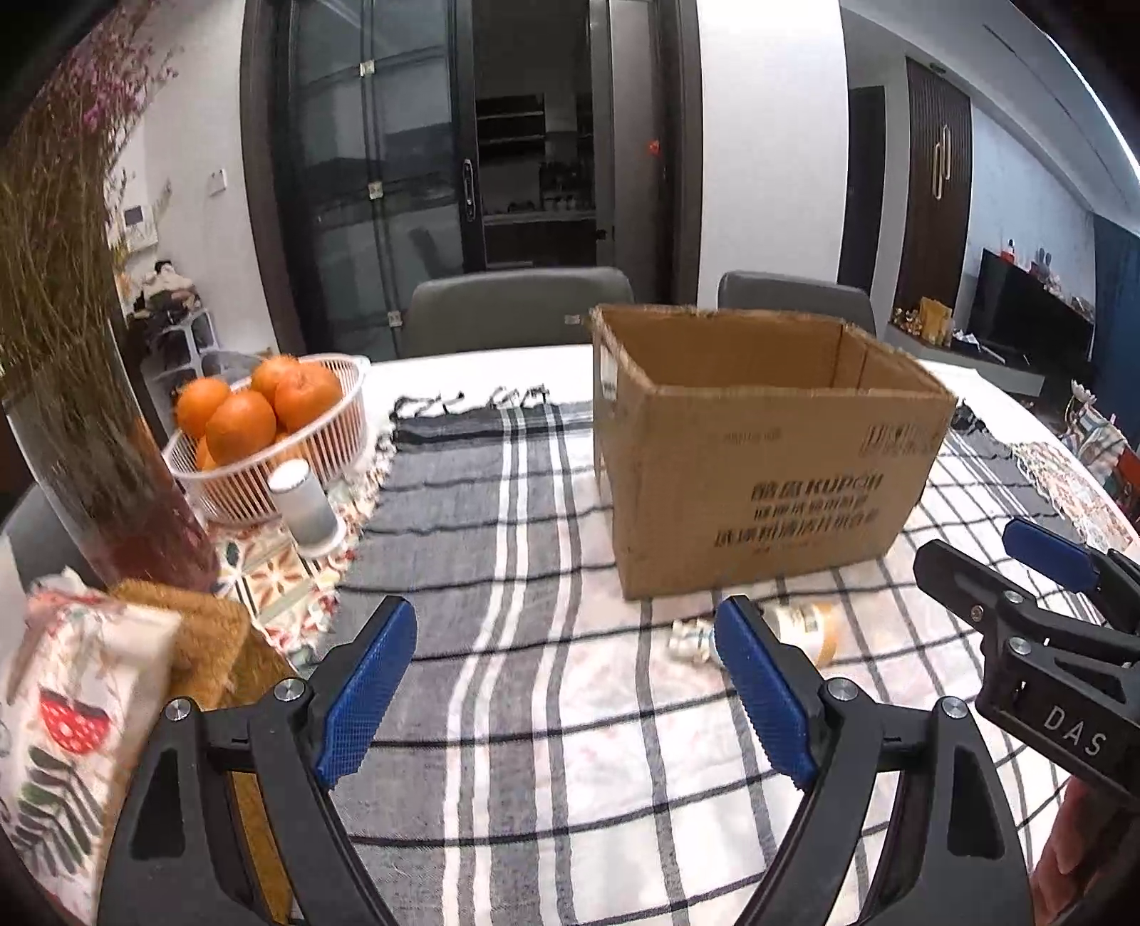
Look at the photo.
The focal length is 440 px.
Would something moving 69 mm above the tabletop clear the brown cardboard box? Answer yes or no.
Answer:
no
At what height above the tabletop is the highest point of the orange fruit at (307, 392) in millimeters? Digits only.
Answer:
111
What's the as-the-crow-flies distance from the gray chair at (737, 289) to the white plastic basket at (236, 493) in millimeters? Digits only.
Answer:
777
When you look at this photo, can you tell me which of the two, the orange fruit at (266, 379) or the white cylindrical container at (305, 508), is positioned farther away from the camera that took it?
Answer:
orange fruit
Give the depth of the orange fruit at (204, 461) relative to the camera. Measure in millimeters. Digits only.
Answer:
321
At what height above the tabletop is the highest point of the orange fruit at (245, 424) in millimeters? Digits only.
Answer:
119
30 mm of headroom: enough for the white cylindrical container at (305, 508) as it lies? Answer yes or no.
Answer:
no
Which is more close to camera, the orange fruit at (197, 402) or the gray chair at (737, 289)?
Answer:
orange fruit
